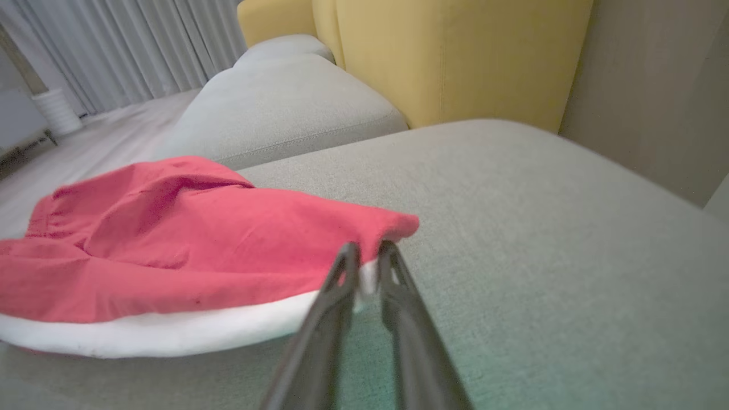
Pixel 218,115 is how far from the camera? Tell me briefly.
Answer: 64.3 cm or so.
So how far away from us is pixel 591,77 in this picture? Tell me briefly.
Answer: It's roughly 51.7 cm from the lens.
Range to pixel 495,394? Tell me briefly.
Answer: It's roughly 13.6 cm from the lens.
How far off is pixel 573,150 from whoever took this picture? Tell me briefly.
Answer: 32.4 cm from the camera.
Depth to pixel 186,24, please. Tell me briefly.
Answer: Depth: 269.8 cm.
